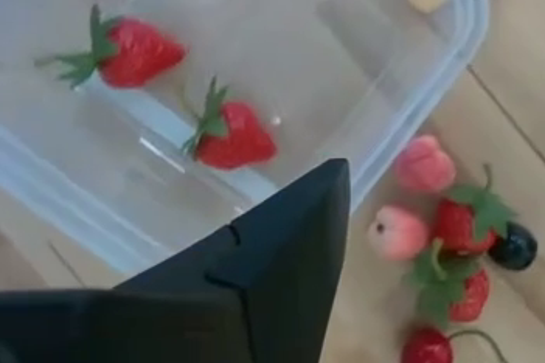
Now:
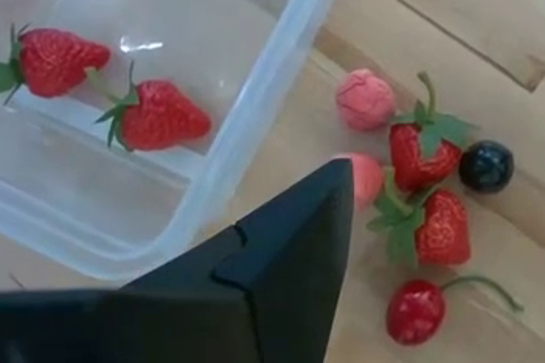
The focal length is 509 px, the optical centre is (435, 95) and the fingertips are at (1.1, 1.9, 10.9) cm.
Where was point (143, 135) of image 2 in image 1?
[218, 154]
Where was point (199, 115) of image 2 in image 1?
[267, 141]
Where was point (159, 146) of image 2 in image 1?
[230, 166]
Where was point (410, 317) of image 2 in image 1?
out of view
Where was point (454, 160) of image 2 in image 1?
[494, 244]
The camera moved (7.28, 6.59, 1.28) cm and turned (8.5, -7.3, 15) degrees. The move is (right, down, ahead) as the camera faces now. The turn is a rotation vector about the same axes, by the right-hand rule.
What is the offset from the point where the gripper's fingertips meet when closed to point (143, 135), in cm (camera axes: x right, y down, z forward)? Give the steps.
In image 1: (218, 154)
Lens distortion: small
Corrected for the turn = (218, 154) rotated by (-8.5, 7.3, -15) degrees = (316, 274)
Shift in x = 316 - 143 = 173 px
Pixels from centre = 316 - 435 = -119 px
Depth = (focal length * move right - pixels from centre * move ahead) / shift = (509 * 7.28 - (-119) * 1.28) / 173 = (3705.52 - (-152.32)) / 173 = 3857.84 / 173 = 22.3 cm
Right of the camera = (x - centre x) * depth / focal length = (143 - 435) * 22.3 / 509 = -12.8 cm
Down from the camera = (y - centre y) * depth / focal length = (135 - 95) * 22.3 / 509 = 1.8 cm
Offset = (right, down, depth) - fingertips = (-12.8, 1.8, 22.3) - (1.1, 1.9, 10.9) = (-13.9, -0.1, 11.4) cm
If I closed now, would that point be between the fingertips? no
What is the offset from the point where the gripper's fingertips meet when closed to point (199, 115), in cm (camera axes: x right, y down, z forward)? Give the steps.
In image 1: (267, 141)
Lens distortion: small
Corrected for the turn = (267, 141) rotated by (-8.5, 7.3, -15) degrees = (359, 249)
Shift in x = 359 - 199 = 160 px
Pixels from centre = 359 - 435 = -76 px
Depth = (focal length * move right - pixels from centre * move ahead) / shift = (509 * 7.28 - (-76) * 1.28) / 160 = (3705.52 - (-97.28)) / 160 = 3802.8 / 160 = 23.8 cm
Right of the camera = (x - centre x) * depth / focal length = (199 - 435) * 23.8 / 509 = -11.0 cm
Down from the camera = (y - centre y) * depth / focal length = (115 - 95) * 23.8 / 509 = 0.9 cm
Offset = (right, down, depth) - fingertips = (-11.0, 0.9, 23.8) - (1.1, 1.9, 10.9) = (-12.1, -1.0, 12.9) cm
If I closed now, would that point be between the fingertips? no
